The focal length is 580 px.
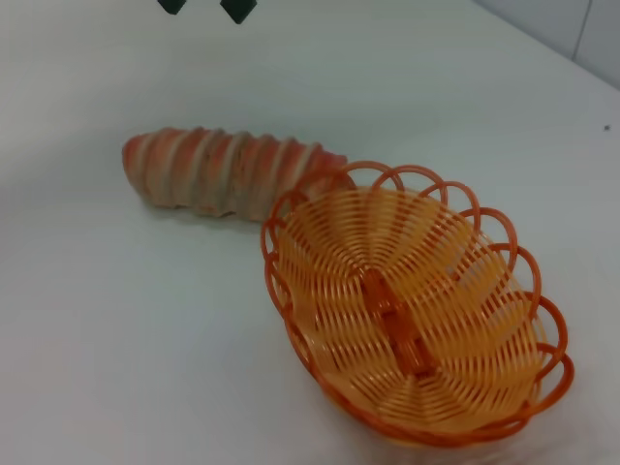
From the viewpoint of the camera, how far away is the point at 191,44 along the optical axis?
1.946 ft

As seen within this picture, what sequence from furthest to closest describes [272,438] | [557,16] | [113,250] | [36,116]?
[557,16] → [36,116] → [113,250] → [272,438]

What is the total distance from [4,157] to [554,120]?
1.383 ft

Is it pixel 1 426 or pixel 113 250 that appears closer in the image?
pixel 1 426

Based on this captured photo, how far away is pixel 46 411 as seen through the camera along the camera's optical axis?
27.0 centimetres

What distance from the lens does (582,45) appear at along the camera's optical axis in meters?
0.55

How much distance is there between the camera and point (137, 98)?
504 mm

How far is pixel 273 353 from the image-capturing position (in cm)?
29.5

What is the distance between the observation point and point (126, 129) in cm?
46.4

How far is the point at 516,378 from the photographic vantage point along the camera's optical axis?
0.818 feet

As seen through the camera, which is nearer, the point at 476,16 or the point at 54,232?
the point at 54,232

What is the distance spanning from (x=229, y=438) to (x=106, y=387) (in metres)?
0.07

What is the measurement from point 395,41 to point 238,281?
0.37 meters

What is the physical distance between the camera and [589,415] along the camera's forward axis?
0.880 ft

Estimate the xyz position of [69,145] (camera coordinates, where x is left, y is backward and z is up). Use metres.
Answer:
(0.186, -0.445, 0.066)

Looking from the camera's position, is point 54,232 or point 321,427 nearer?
point 321,427

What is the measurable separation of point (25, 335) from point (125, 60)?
339 millimetres

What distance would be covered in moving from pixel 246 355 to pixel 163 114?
262 mm

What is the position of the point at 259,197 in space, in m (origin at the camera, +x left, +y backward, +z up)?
(0.035, -0.359, 0.022)

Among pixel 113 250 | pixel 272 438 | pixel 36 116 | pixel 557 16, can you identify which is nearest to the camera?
pixel 272 438

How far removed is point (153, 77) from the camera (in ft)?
1.76

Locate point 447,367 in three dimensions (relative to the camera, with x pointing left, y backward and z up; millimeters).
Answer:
(-60, -272, -62)

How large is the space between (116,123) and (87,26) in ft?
0.73
